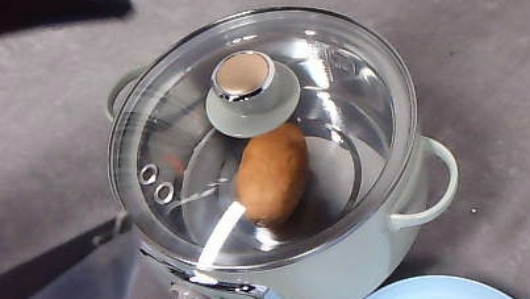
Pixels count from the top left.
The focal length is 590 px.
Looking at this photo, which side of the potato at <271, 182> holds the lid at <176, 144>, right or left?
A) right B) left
B)
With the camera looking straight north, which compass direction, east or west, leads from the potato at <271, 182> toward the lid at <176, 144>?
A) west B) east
A)
